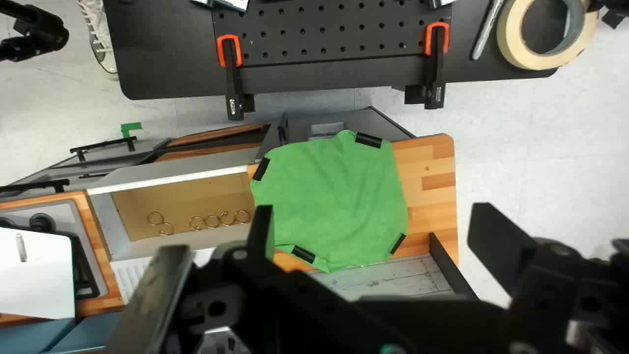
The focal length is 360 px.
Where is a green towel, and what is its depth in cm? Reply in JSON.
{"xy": [330, 186], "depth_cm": 70.8}
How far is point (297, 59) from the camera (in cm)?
49.8
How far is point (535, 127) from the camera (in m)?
1.319
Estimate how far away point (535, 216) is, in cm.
143.6
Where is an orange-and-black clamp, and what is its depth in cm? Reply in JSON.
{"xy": [438, 30], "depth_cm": 47.8}
